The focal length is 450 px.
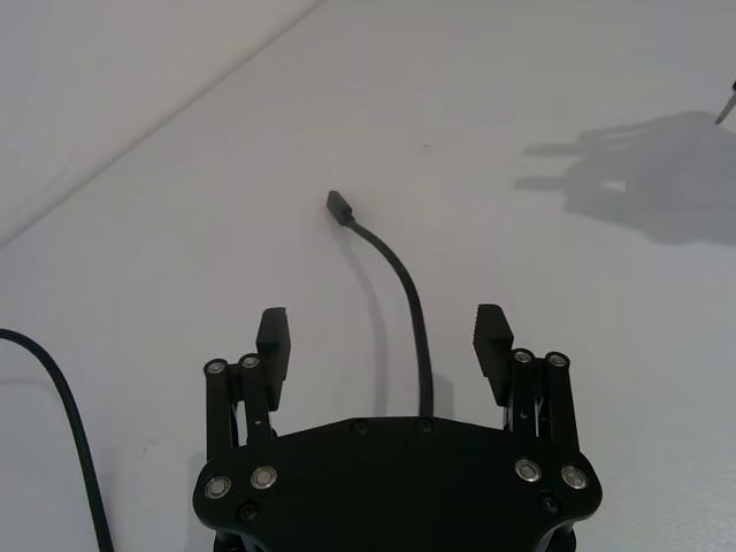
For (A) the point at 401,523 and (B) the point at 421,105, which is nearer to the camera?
(A) the point at 401,523

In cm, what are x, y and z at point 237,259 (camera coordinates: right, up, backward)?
(-8.3, 1.2, -29.0)

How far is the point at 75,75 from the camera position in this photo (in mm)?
358

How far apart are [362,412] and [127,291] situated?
0.18 metres

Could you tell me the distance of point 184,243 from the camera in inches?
12.28

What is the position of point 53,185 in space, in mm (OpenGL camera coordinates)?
(-256, 75, -366)

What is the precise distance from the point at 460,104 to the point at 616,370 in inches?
9.12

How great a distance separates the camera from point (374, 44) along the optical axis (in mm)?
446

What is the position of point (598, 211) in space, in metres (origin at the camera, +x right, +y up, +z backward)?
(0.126, 0.036, -0.244)

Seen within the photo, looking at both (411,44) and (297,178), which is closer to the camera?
(297,178)

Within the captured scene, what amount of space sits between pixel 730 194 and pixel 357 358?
213 millimetres

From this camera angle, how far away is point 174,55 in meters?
0.42

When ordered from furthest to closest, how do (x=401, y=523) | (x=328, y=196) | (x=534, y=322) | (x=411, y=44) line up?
(x=411, y=44) > (x=328, y=196) > (x=534, y=322) > (x=401, y=523)

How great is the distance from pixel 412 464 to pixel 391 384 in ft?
0.36

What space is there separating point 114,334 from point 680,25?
451mm

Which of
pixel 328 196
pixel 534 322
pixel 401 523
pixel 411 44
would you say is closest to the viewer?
pixel 401 523

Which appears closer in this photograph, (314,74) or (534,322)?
(534,322)

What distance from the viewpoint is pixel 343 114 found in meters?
0.37

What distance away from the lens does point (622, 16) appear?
14.31 inches

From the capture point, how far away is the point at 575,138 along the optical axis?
0.28 metres

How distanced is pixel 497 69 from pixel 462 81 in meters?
0.03

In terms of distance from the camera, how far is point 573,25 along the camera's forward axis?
375 mm

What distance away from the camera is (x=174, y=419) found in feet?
0.73
